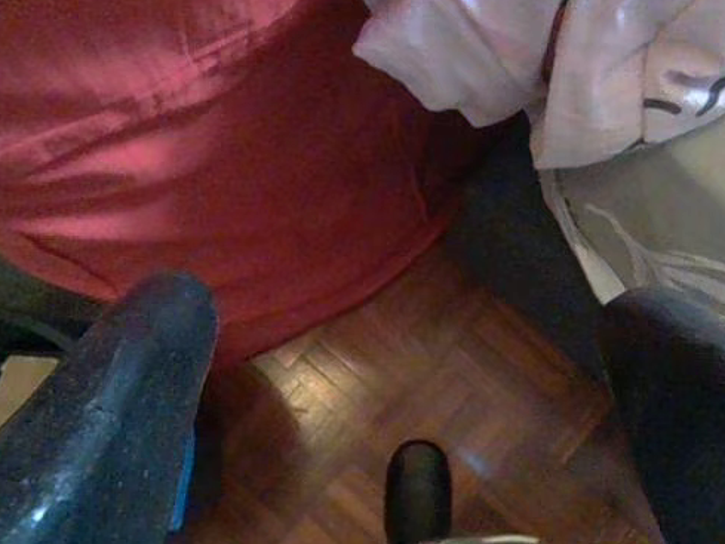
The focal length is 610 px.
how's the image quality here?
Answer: Dim, grainy and a bit blurry
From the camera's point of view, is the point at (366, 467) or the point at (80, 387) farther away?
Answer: point at (366, 467)
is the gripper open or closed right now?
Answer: Open, jaws wide apart
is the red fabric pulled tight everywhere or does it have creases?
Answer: It has some creases, mostly toward the left side.
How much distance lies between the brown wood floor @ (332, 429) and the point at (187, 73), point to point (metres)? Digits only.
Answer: 0.477
